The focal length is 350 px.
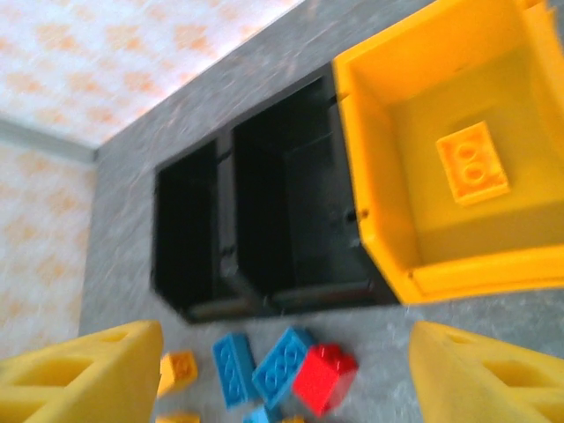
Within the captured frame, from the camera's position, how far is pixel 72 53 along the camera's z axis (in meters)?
0.51

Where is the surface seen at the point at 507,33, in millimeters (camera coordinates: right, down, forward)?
(147, -116, 226)

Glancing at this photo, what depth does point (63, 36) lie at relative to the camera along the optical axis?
0.48m

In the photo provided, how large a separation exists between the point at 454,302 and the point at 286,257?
148mm

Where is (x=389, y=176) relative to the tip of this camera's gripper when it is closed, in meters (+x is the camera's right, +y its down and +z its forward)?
(0.076, -0.058, 0.157)

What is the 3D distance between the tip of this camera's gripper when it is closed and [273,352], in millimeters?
234

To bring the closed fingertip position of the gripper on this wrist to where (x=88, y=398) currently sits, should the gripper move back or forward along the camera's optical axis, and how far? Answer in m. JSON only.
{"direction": "back", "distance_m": 0.034}

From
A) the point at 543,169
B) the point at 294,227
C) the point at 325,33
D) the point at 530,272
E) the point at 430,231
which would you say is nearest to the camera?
the point at 530,272

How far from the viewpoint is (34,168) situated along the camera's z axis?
691 millimetres

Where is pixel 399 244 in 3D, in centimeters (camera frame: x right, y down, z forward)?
(7.6, 2.4, 22.9)

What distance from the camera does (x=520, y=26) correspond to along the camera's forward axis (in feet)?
0.62

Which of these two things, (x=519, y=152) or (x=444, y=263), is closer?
(x=444, y=263)

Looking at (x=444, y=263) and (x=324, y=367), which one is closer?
(x=444, y=263)

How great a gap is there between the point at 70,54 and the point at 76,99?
0.385 ft

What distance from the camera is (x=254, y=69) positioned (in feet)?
1.45

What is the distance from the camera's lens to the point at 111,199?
0.63 metres

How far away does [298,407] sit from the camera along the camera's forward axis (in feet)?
1.01

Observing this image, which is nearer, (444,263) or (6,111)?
(444,263)

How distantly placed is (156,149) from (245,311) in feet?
1.17

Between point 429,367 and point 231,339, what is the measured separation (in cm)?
29.1

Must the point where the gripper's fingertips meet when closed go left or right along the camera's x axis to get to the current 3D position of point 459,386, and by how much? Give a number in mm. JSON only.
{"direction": "right", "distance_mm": 35}

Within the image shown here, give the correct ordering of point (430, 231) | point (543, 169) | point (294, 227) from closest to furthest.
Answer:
1. point (543, 169)
2. point (430, 231)
3. point (294, 227)

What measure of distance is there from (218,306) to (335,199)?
0.15 m

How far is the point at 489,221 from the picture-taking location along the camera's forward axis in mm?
237

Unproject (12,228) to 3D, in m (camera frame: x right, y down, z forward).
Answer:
(-0.513, 0.038, 0.642)

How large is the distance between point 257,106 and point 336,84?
0.08 metres

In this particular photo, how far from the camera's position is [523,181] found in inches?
8.97
